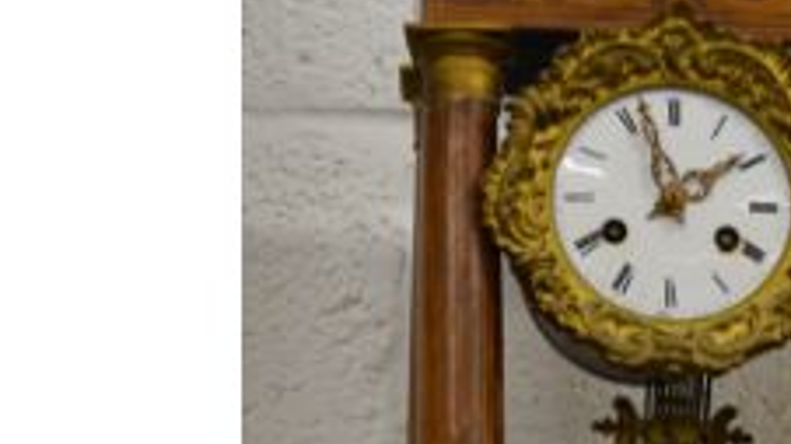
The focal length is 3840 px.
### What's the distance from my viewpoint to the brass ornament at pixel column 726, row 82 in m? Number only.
1.50

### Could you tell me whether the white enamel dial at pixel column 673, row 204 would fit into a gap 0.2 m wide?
Yes

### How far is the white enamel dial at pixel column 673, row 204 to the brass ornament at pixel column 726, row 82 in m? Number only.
0.06

